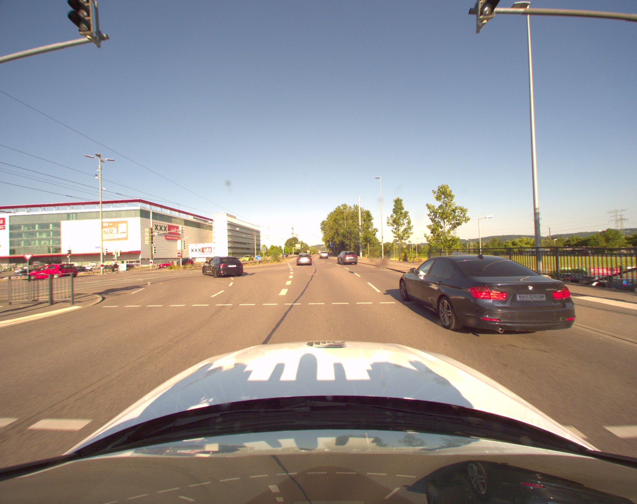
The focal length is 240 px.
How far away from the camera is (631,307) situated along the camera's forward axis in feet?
18.2

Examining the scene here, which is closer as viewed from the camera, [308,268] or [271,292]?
[271,292]

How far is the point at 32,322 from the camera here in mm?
5923

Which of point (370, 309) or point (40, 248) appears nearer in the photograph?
point (370, 309)

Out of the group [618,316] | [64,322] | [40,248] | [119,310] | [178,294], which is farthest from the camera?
[40,248]

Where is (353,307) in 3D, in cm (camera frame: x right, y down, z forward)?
(86, 156, 663)

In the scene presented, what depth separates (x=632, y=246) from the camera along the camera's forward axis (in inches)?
281

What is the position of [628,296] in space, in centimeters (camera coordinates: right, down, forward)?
(845, 124, 659)

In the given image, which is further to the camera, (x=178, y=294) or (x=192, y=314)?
(x=178, y=294)

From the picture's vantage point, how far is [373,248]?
175 feet

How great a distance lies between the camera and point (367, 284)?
11.2 metres

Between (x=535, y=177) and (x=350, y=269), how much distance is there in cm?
1318

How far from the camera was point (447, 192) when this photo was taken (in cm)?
2031

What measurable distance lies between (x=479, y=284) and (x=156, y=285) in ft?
47.1

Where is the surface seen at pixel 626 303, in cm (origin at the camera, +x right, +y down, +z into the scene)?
(750, 129, 589)

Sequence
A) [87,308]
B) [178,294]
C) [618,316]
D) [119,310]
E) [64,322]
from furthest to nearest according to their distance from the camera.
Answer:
[178,294]
[87,308]
[119,310]
[64,322]
[618,316]

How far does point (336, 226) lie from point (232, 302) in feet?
184

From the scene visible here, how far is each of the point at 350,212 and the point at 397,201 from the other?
3190 cm

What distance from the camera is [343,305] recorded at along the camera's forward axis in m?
6.91

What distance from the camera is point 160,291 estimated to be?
34.8 ft

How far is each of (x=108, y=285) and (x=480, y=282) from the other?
701 inches

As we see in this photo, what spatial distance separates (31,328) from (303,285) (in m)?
8.20

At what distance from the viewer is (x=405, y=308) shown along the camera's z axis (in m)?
6.35
